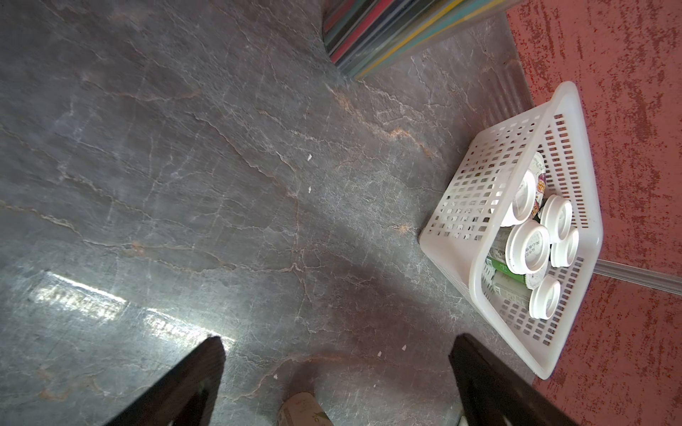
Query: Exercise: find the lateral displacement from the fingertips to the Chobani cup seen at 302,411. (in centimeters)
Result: The left/right gap between the gripper fingers and the Chobani cup seen at 302,411 measures 3.7 centimeters to the left.
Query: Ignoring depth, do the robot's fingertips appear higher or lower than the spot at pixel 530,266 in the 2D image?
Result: The robot's fingertips are lower in the 2D image.
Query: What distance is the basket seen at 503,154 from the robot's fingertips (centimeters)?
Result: The Euclidean distance from the gripper fingertips to the basket seen at 503,154 is 29.0 centimeters.
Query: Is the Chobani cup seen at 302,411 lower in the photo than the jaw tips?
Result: Yes.
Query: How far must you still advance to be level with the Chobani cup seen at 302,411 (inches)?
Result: The along-axis distance from the fingertips to the Chobani cup seen at 302,411 works out to 2.7 inches.
